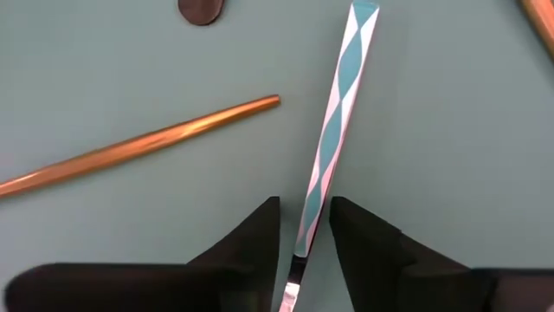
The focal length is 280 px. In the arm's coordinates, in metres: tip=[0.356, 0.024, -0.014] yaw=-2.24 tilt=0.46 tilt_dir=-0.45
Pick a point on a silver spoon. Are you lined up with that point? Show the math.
Silver spoon: at (333, 138)
Spot straight below the gripper: (305, 208)
Offset right in the picture ~ 0.011 m
Offset up in the picture ~ 0.026 m
Picture right, in the arm's axes = (cos(yaw), sin(yaw)) = (cos(-2.24), sin(-2.24)) = (-0.620, -0.784)
Picture up, in the arm's axes = (-sin(yaw), cos(yaw)) = (0.784, -0.620)
Move = offset right * picture right + offset up * picture up = 0.011 * (-0.620, -0.784) + 0.026 * (0.784, -0.620) = (0.014, -0.025) m
Target = tip + move = (0.356, 0.024) + (0.014, -0.025) = (0.370, -0.001) m
Distance to move = sqrt(0.014**2 + (-0.025)**2) = 0.029 m
Lined up (within 0.02 m)? 0.029 >= 0.02, so no
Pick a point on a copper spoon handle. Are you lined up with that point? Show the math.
Copper spoon handle: at (138, 149)
Spot straight below the gripper: (305, 208)
Offset right in the picture ~ -0.064 m
Offset up in the picture ~ 0.022 m
Picture right, in the arm's axes = (cos(yaw), sin(yaw)) = (cos(-2.24), sin(-2.24)) = (-0.620, -0.784)
Picture up, in the arm's axes = (-sin(yaw), cos(yaw)) = (0.784, -0.620)
Move = offset right * picture right + offset up * picture up = -0.064 * (-0.620, -0.784) + 0.022 * (0.784, -0.620) = (0.057, 0.037) m
Target = tip + move = (0.356, 0.024) + (0.057, 0.037) = (0.413, 0.061) m
Distance to move = sqrt(0.057**2 + 0.037**2) = 0.068 m
Lined up (within 0.02 m)? 0.068 >= 0.02, so no
